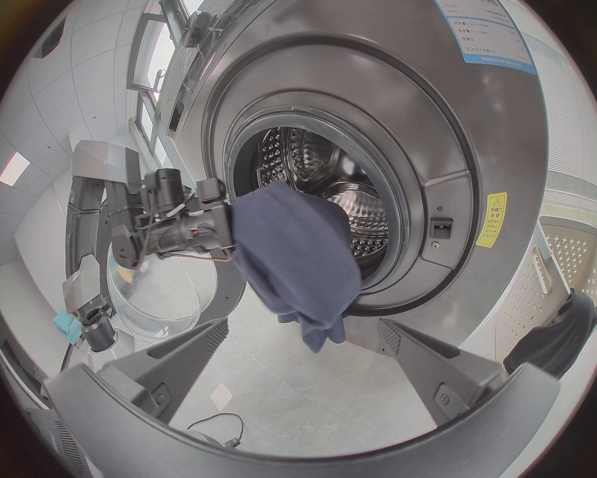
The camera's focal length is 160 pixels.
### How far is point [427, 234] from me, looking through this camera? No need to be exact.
5 inches.

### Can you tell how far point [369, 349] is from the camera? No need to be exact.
16 inches.

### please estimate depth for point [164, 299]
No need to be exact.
14 inches.

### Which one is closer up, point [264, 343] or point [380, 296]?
Point [380, 296].

